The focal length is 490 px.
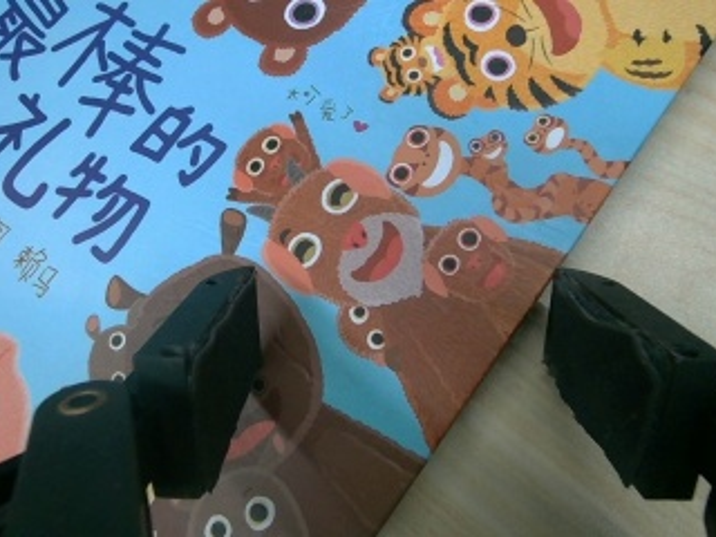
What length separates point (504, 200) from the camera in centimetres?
11.9

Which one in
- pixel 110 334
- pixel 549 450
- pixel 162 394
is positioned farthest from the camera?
pixel 110 334

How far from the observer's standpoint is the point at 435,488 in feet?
0.351

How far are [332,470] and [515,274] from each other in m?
0.062

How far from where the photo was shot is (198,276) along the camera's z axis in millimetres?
128

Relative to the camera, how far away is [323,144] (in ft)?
0.431

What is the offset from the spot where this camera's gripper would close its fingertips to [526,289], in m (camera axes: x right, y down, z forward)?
(0.030, -0.001, 0.000)

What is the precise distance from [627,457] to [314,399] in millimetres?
67

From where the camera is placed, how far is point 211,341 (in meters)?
0.073

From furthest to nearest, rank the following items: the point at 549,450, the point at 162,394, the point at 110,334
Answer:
1. the point at 110,334
2. the point at 549,450
3. the point at 162,394

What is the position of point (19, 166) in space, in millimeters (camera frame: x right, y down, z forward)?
(-102, -31, 147)

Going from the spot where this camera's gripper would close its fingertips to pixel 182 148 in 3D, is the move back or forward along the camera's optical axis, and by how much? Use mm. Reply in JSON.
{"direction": "forward", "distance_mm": 26}

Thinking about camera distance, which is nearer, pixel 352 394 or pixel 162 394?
pixel 162 394

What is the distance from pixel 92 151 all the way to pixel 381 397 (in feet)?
0.361

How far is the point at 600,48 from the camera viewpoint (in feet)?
0.410

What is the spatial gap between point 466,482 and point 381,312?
4.2 cm

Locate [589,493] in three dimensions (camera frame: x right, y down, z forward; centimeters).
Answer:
(4.9, 4.7, 10.1)

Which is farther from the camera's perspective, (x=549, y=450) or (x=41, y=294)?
(x=41, y=294)

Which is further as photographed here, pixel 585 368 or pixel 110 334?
pixel 110 334

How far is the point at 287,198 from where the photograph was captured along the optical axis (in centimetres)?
12.9

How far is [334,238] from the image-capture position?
12.4cm

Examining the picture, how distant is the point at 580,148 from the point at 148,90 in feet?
0.403

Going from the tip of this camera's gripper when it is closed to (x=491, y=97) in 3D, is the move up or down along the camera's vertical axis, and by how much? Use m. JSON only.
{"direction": "up", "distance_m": 0.051}

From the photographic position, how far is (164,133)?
0.141 meters

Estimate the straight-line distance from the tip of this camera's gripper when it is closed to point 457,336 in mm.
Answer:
16

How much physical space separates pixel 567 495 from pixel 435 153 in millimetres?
85

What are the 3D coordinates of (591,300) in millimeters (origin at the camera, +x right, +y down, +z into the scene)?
(39, 5, 81)
